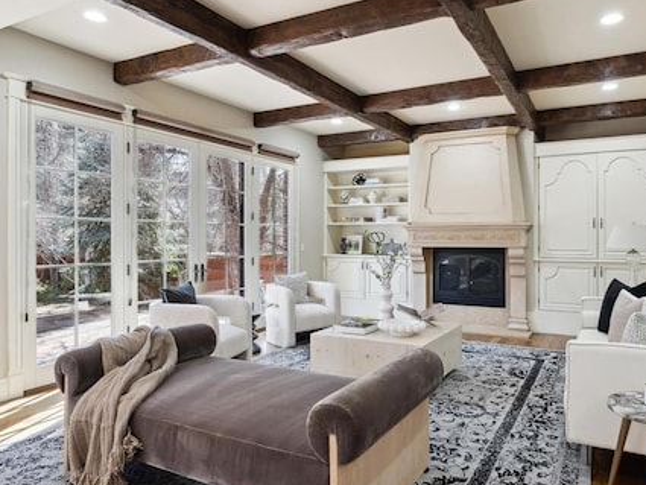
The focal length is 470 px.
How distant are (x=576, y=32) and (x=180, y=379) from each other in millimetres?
3470

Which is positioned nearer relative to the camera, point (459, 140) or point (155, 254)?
point (155, 254)

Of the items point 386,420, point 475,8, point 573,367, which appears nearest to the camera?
point 386,420

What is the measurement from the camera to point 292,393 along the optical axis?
2.18m

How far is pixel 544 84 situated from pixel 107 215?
3940mm

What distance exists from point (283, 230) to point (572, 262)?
142 inches

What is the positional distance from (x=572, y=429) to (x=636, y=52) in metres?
3.10

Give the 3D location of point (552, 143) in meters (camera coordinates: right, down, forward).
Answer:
(2.74, -1.18, 5.32)

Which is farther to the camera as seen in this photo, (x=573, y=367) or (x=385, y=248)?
(x=385, y=248)

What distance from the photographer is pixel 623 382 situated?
201cm

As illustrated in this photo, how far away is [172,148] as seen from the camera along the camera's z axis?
15.7ft

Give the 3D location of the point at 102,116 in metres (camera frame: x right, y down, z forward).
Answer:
(-1.80, -1.05, 4.14)

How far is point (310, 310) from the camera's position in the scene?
4981mm

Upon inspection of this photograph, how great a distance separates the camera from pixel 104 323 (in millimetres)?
4188

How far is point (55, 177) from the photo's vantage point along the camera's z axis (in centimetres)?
386

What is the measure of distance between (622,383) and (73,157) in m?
4.08

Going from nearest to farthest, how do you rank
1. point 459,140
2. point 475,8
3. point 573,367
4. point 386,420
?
1. point 386,420
2. point 573,367
3. point 475,8
4. point 459,140

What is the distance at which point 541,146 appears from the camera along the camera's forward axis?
539 cm

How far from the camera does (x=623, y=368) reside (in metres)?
2.01

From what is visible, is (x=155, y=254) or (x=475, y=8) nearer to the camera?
(x=475, y=8)

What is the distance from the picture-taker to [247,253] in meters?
5.65

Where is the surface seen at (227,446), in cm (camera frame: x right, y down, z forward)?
(-36, 78, 187)

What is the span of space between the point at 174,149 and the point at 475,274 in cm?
378
